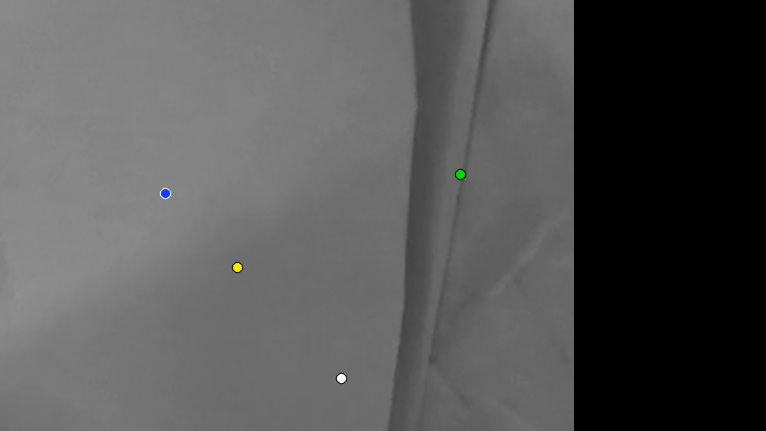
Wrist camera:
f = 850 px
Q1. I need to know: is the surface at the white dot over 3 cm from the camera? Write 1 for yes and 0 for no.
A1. 1

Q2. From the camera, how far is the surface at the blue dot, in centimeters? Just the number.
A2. 9.4

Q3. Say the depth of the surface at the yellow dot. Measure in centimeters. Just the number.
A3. 9.1

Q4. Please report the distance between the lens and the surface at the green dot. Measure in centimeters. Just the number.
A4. 7.5

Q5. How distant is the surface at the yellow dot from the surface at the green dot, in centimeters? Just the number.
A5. 2.7

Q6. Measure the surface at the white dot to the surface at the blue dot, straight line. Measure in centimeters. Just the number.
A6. 2.8

